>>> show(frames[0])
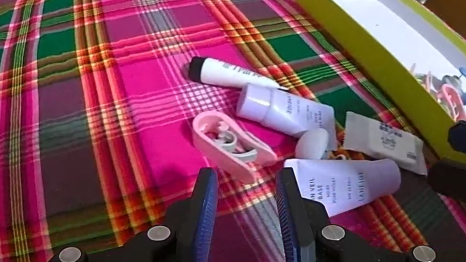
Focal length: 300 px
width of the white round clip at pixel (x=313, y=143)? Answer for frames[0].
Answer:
1.8 centimetres.
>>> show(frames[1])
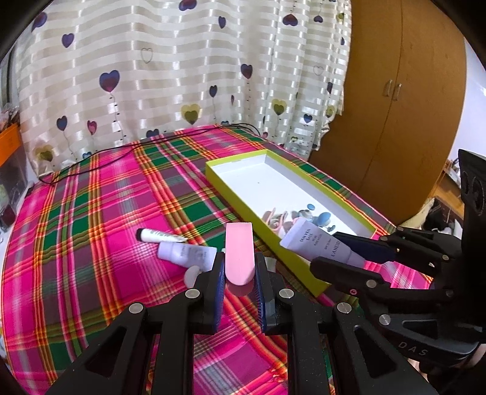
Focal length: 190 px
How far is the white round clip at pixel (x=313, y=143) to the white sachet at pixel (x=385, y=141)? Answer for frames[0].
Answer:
6.6 centimetres.
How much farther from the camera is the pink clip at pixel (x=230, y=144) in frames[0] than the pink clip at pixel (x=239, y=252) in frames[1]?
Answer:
4.9 centimetres.
